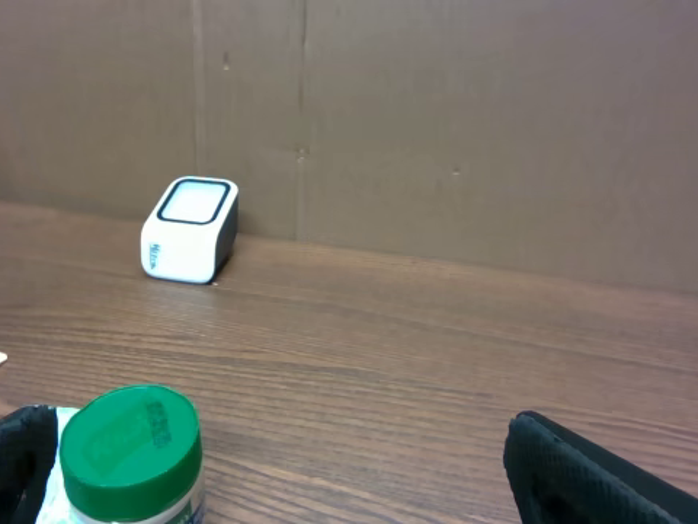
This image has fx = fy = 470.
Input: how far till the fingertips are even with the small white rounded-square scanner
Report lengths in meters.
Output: 0.42 m
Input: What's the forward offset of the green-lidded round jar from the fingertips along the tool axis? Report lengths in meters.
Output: 0.09 m
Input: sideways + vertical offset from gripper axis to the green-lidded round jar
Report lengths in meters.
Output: 0.07 m left, 0.10 m down
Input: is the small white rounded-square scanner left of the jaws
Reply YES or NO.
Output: YES
